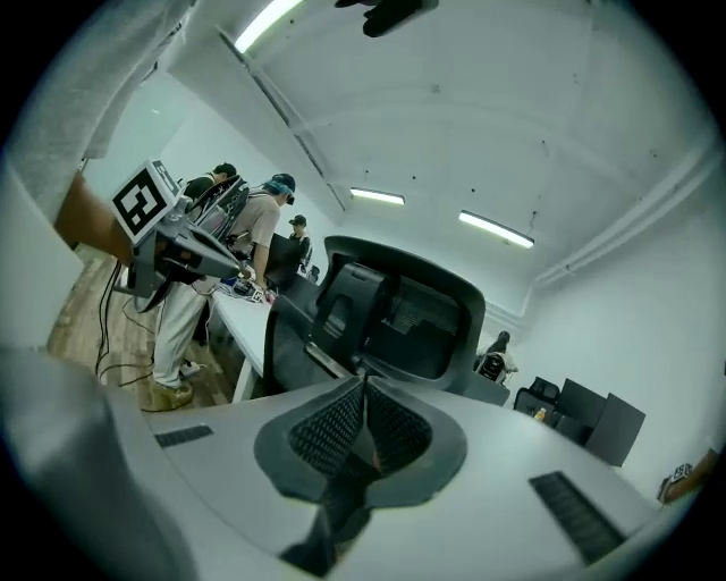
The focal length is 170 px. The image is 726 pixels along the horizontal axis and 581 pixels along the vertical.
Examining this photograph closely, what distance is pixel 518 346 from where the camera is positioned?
2.611 m

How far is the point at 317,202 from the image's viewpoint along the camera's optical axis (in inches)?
155.27

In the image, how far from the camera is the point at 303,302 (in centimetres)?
119.2

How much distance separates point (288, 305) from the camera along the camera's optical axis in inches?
12.98

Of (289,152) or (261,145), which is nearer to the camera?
(261,145)

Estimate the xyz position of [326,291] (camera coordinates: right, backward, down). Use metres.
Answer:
(-0.080, -0.347, 0.002)

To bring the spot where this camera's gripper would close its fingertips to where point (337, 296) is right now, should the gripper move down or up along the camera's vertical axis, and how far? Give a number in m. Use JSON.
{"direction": "up", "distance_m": 0.045}

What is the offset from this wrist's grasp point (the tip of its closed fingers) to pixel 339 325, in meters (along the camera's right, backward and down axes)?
(-0.022, -0.085, -0.013)

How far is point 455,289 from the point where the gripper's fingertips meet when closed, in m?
0.139

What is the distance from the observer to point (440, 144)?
1.903 metres

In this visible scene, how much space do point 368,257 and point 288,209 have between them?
4.041m

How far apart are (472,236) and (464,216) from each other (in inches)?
50.38

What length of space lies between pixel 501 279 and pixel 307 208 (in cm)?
463.0

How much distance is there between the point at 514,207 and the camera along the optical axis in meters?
2.085

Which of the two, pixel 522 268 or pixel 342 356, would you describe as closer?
pixel 342 356

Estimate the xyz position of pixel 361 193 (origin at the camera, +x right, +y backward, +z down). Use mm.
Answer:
(-76, -3086, -1889)

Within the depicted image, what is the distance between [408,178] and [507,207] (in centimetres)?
183.2

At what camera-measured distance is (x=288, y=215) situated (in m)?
3.485

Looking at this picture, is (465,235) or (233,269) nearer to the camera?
(233,269)

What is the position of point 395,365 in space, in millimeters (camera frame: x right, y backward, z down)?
(42, -223, 105)

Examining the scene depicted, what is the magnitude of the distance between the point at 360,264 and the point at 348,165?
13.404ft

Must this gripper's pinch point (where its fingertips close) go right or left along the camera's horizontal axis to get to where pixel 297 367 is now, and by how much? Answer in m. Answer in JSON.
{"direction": "left", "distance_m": 0.129}

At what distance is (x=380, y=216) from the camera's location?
4229mm

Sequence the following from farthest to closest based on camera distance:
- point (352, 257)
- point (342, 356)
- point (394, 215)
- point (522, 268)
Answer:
point (394, 215) → point (522, 268) → point (352, 257) → point (342, 356)

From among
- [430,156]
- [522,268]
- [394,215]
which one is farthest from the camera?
[394,215]

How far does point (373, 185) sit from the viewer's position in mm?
3570

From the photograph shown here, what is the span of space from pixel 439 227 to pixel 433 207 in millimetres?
539
